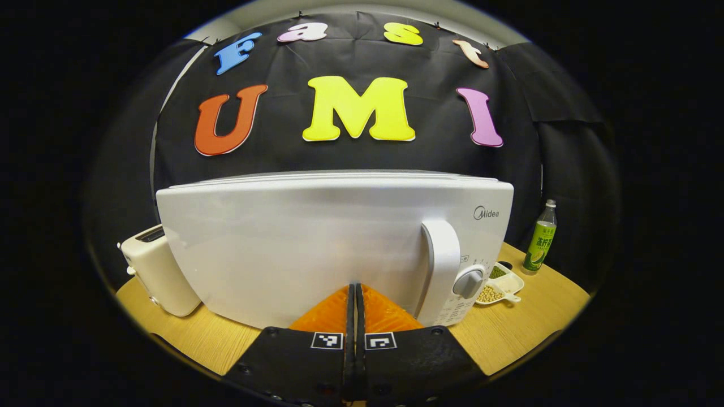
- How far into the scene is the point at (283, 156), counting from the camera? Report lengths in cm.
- roughly 49.5 centimetres
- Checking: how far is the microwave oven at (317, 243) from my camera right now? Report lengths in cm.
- roughly 12.5 centimetres
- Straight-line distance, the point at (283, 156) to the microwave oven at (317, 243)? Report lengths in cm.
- roughly 46.5 centimetres
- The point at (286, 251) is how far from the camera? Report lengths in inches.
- roughly 5.0 inches
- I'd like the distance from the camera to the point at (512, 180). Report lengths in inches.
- roughly 20.5 inches
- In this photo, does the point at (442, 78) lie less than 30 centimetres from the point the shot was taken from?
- no
